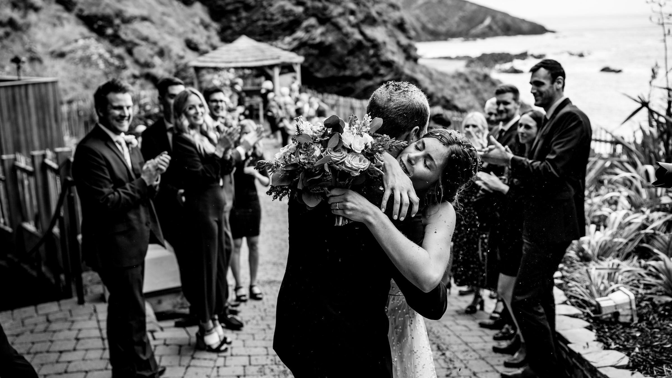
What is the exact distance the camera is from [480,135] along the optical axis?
4.75 meters

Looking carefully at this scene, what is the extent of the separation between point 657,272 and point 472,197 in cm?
211

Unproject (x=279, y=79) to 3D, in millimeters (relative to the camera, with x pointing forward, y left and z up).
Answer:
(23578, 2419, 4700)

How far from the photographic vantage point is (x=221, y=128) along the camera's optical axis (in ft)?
16.4

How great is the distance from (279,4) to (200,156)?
86.4ft

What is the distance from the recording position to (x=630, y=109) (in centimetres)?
1102

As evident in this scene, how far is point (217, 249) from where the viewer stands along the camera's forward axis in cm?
479

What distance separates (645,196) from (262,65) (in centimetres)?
1459

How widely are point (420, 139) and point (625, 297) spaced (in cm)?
338

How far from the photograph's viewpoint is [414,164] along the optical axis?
2381 mm

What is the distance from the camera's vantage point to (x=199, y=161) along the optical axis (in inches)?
181

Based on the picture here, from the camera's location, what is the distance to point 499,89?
17.0 feet

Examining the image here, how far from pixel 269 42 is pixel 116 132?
2589 cm

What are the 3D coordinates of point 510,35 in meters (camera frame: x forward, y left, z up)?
(48.19, -15.40, 13.53)

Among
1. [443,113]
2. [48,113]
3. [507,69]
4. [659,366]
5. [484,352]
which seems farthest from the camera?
[507,69]

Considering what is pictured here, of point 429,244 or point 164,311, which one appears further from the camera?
point 164,311

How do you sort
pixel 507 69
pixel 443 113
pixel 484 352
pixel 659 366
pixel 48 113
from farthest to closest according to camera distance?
pixel 507 69, pixel 48 113, pixel 443 113, pixel 484 352, pixel 659 366

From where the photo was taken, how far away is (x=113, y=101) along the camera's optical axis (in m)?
3.94

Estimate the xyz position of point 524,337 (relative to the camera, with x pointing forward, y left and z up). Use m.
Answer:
(4.24, -1.46, -1.15)

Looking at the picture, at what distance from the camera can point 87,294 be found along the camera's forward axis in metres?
6.07

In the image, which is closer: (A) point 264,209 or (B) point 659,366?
(B) point 659,366

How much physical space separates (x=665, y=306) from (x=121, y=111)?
16.2 ft

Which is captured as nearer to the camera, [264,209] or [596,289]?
[596,289]
